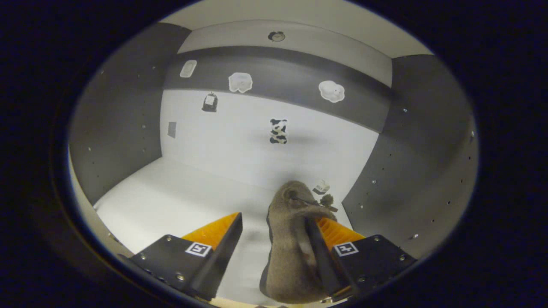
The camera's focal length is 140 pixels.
> Say which is nearer to the lens: the cabinet shelf at (171, 201) or pixel (214, 173).
It looks like the cabinet shelf at (171, 201) is nearer.
> Tell me: pixel (362, 146) or pixel (316, 65), which is nearer the camera?
Pixel (316, 65) is in front.
> In the actual world, the cabinet shelf at (171, 201) is how far from pixel (316, 65), in metres?
About 0.379 meters, straight-line.
> What's the camera depth reading for pixel (344, 145), in metres?
I'd estimate 0.237 meters.
> Pixel (291, 160) — depth, in metres?
About 0.261 meters.
